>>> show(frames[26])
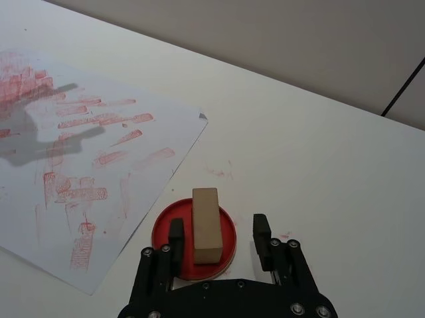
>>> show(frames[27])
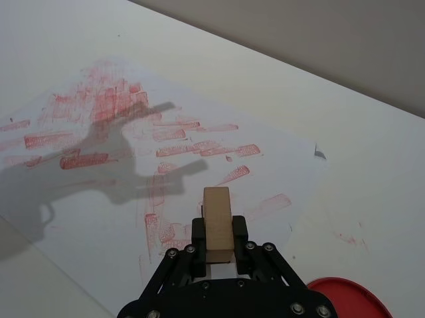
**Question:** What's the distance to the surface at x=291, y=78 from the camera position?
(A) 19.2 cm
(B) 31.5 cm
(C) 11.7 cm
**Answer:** (B)

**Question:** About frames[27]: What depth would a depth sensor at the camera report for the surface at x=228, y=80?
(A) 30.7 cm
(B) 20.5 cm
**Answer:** (A)

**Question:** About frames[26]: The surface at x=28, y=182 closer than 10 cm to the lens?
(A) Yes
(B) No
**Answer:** (B)

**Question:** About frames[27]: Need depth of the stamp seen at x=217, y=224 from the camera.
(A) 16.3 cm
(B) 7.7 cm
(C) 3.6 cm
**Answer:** (A)

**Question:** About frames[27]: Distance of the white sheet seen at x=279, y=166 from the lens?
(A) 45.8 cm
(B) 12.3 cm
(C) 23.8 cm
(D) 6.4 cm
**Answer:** (C)

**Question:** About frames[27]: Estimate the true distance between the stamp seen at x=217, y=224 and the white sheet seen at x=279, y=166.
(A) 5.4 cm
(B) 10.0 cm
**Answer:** (B)

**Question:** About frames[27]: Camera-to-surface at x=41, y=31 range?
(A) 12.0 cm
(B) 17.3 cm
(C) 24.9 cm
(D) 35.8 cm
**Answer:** (D)

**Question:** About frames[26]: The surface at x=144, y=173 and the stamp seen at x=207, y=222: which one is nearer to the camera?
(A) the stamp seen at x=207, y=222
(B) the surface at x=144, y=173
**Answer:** (A)

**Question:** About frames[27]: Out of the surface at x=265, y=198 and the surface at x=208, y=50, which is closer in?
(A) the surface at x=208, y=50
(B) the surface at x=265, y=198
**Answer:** (B)

